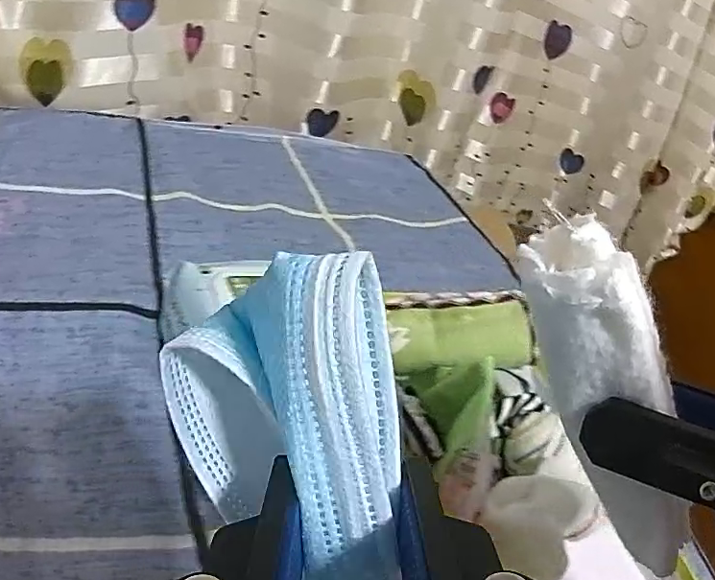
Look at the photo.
Seen from the camera, the surface at (680, 306) lies at a depth of 1.044 m.
In camera coordinates, the surface at (165, 55) has a depth of 0.593 m.
Of the surface at (11, 94) and the surface at (580, 118), the lower depth value goes to the surface at (11, 94).
